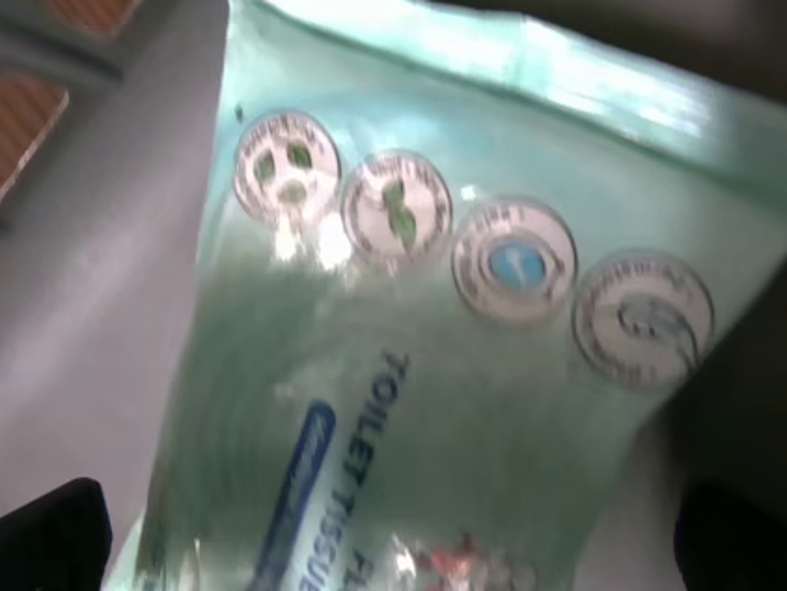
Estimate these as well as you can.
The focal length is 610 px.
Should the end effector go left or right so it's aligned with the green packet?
right
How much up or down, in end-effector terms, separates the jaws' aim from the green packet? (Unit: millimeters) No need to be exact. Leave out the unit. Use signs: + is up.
52
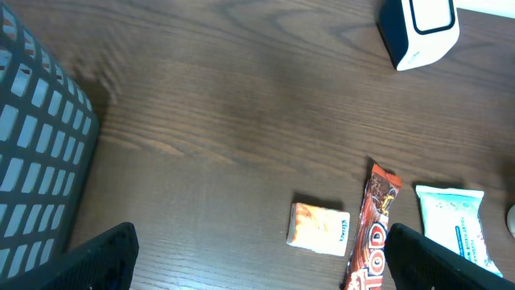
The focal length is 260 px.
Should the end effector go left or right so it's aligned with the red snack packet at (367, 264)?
right
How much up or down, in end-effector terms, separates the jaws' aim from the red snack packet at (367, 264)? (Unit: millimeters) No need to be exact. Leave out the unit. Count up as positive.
-208
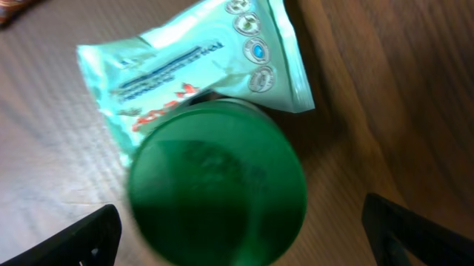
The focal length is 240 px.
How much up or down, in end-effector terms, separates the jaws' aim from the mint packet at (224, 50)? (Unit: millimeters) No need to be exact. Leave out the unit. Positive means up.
58
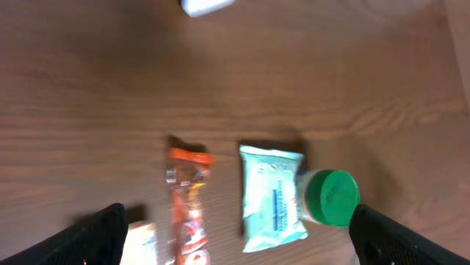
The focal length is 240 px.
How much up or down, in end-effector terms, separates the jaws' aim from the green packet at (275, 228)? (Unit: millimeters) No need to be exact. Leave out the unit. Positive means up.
-163
